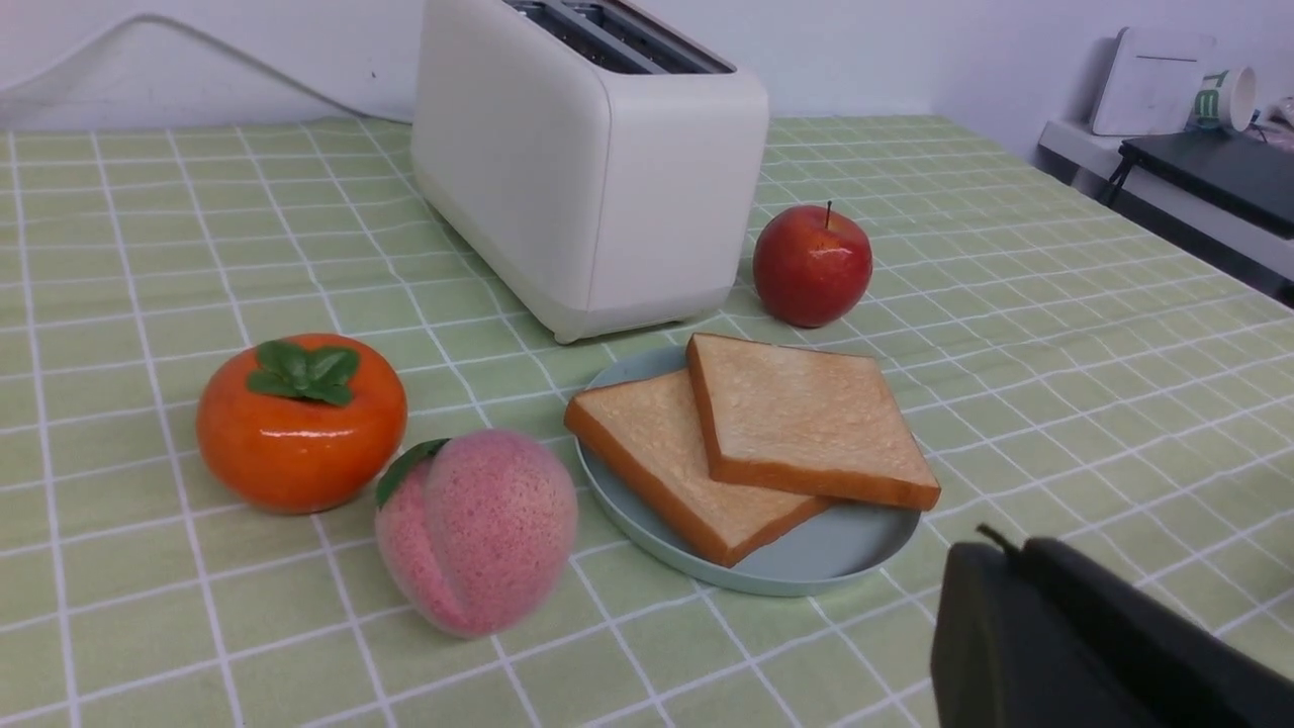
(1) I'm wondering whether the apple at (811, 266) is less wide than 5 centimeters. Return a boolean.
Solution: False
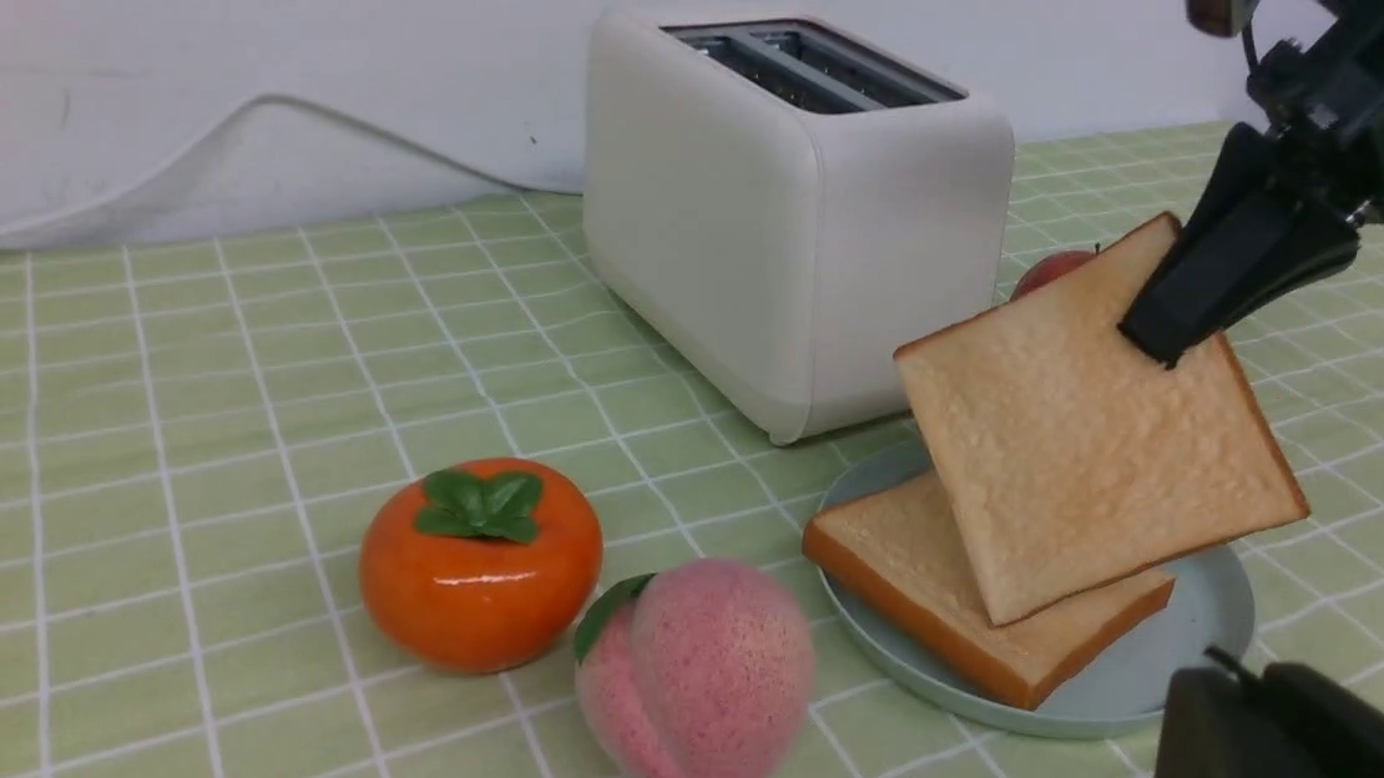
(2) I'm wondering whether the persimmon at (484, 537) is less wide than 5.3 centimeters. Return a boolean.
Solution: False
